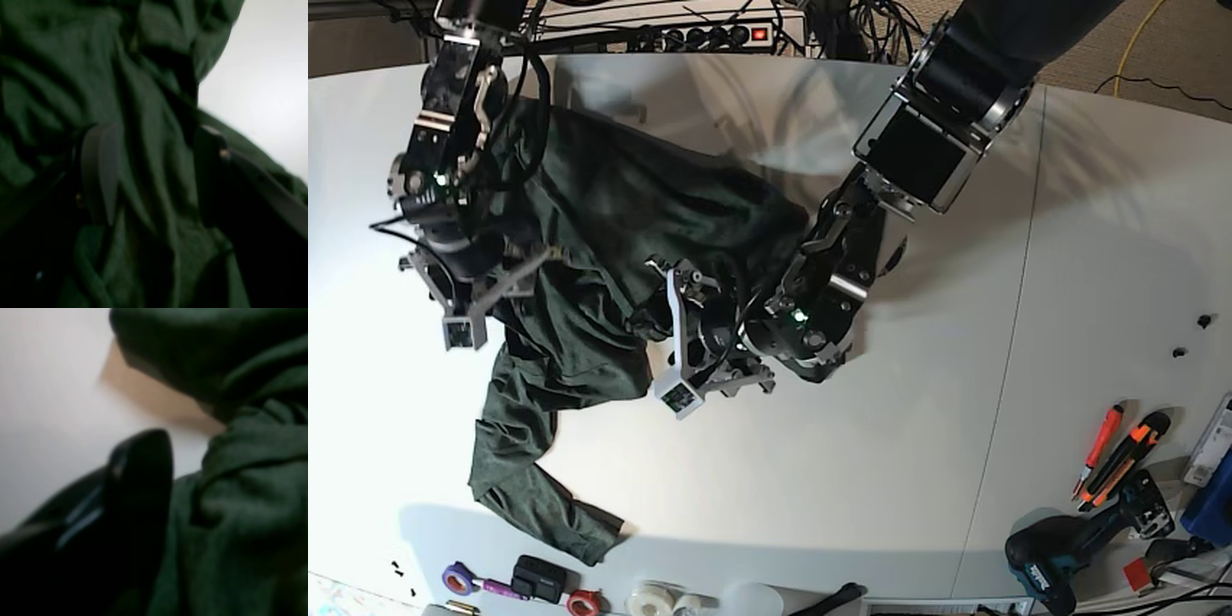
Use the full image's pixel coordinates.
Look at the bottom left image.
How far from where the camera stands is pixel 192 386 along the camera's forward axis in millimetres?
161

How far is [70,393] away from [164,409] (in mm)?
39

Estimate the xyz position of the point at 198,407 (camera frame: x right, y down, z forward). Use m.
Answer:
(0.020, -0.024, 0.161)

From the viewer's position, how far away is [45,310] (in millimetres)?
183

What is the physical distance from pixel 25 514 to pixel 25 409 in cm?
4.4

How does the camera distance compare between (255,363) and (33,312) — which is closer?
(255,363)

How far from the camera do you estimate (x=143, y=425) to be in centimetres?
16.5

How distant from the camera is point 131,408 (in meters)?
0.17

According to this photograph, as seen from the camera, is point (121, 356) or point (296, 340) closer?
point (296, 340)

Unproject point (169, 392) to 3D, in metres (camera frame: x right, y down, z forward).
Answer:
(0.007, -0.030, 0.167)

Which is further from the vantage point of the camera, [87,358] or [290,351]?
[87,358]

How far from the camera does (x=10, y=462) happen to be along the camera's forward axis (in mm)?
166

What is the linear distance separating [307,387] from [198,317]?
1.95 inches

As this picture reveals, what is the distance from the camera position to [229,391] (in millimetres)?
148

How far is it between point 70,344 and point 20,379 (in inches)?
1.00

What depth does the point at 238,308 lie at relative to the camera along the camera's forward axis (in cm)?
14.2

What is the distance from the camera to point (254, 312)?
0.14 m
